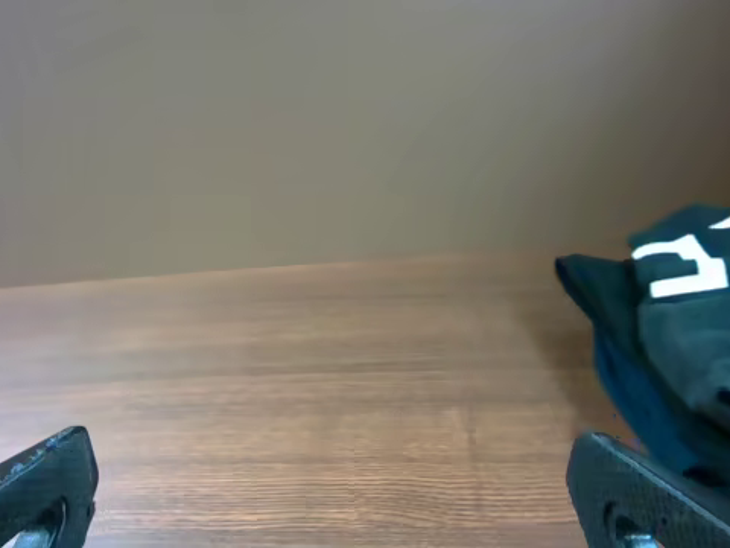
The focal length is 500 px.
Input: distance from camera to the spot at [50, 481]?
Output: around 7.7 centimetres
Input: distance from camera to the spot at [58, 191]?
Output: around 59.0 centimetres
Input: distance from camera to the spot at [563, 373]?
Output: around 40.2 centimetres
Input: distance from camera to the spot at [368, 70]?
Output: around 52.5 centimetres
